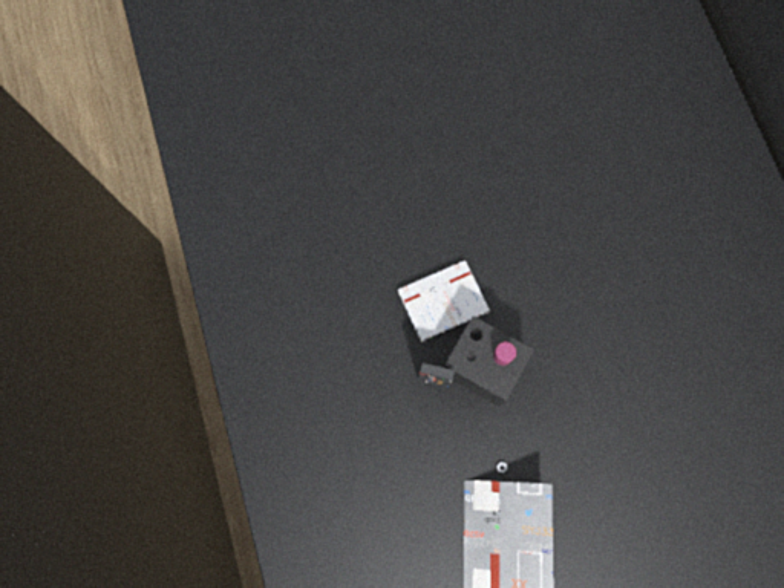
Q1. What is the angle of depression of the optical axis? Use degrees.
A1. 76

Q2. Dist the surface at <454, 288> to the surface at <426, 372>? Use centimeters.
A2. 13.0

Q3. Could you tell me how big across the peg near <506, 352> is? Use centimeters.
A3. 2.1

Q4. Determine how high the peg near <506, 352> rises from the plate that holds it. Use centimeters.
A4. 2.4

